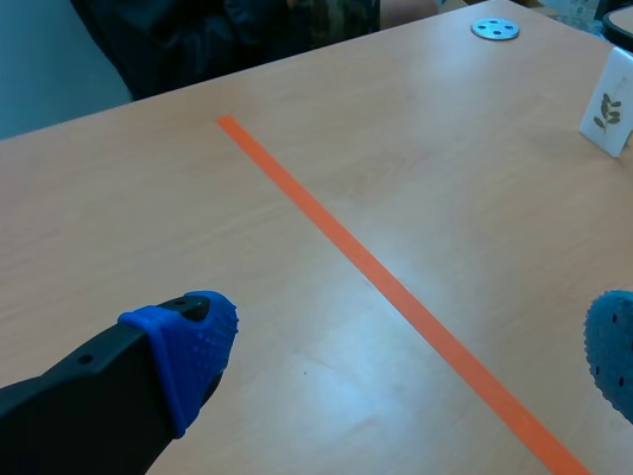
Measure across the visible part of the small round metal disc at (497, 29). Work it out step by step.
Physical span ≈ 6.9 cm
Endpoints: (472, 29), (519, 29)
Span in pixels = 519 - 472 = 47 px
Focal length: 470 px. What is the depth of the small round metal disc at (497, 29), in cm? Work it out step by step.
Depth = focal length * physical span / span in pixels = 470 * 6.9 / 47 = 69.0 cm
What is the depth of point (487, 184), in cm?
46.0
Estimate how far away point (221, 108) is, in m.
0.529
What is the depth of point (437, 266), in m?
0.395
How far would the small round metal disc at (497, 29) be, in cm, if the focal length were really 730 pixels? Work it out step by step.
Depth = focal length * physical span / span in pixels = 730 * 6.9 / 47 = 107.2 cm
